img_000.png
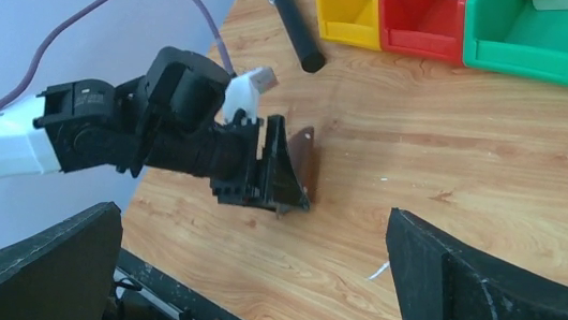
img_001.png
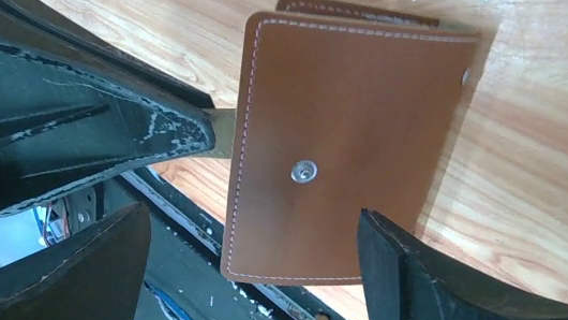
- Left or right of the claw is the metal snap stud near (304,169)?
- right
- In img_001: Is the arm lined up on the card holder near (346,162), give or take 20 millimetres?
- no
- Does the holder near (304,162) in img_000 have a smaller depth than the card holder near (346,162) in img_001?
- no
